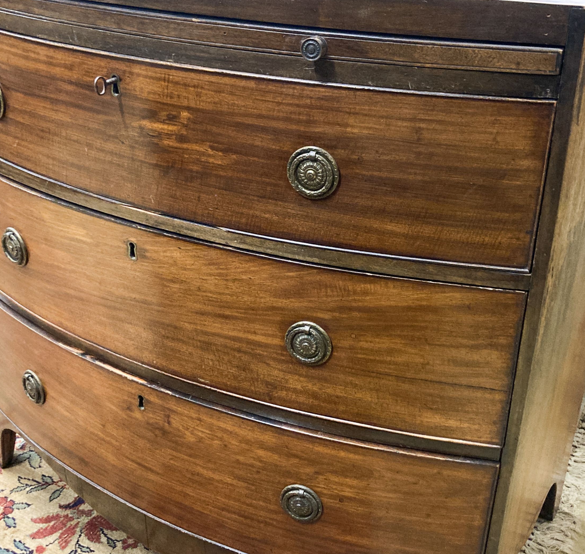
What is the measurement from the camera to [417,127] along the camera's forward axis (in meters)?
0.86

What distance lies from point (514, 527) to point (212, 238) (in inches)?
24.5

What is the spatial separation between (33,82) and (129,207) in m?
0.24

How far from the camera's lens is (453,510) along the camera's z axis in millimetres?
1047

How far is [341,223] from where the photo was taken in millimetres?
937

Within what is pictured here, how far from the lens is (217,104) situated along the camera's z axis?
0.95 metres

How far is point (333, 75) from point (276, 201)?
17 centimetres

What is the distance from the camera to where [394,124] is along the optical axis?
2.84ft

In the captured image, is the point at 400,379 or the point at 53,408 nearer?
the point at 400,379

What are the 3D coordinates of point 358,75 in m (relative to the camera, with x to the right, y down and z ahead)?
(0.07, -0.22, 0.86)

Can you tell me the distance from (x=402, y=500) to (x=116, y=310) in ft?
1.62

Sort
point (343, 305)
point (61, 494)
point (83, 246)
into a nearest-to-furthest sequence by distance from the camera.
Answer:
point (343, 305) < point (83, 246) < point (61, 494)

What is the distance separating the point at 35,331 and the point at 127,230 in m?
0.35

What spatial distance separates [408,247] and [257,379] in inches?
11.7

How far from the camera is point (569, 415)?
143 cm

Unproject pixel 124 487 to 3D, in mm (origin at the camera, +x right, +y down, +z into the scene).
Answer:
(-281, 353, 1302)

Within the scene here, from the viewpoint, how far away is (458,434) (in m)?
1.00

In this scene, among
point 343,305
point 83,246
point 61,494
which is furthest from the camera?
point 61,494

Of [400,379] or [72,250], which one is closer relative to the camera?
[400,379]

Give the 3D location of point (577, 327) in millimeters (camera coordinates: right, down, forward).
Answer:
(451, 79, 1245)

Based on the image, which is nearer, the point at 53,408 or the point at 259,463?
the point at 259,463

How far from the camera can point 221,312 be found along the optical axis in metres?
1.06

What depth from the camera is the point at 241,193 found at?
978mm
